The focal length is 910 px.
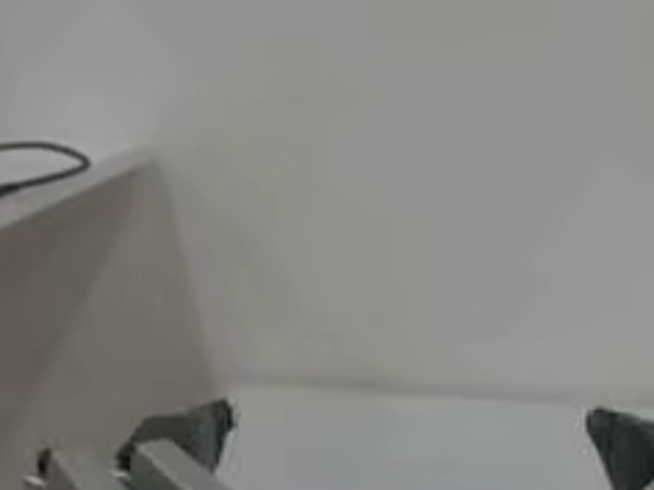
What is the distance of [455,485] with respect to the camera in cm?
61.3

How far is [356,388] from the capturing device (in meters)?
0.758

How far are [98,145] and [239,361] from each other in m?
0.217

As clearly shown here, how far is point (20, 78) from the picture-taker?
2.552 feet

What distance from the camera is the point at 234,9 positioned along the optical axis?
71.9cm

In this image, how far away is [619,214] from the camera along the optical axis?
26.77 inches

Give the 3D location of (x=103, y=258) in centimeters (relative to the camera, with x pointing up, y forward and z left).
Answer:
(-1.1, 79.8, 19.1)

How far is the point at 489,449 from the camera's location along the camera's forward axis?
651mm

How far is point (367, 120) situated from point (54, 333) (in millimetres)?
344

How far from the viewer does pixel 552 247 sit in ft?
2.290

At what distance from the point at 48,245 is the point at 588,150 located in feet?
1.520

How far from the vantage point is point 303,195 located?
73.9 cm

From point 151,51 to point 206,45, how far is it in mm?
48

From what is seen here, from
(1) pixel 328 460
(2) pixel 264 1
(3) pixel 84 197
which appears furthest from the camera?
(3) pixel 84 197

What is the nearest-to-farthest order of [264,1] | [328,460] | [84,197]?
[328,460], [264,1], [84,197]

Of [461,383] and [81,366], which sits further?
[81,366]

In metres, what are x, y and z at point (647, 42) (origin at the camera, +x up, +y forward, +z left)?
(0.148, 0.648, -0.234)

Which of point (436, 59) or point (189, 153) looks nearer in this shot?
point (436, 59)

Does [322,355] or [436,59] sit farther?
[322,355]

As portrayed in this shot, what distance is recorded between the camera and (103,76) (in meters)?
0.759

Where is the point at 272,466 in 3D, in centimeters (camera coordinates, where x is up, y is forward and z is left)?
(-15.5, 65.2, 3.7)

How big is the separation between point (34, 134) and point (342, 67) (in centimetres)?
27.4

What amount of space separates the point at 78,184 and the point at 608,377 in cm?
42.3
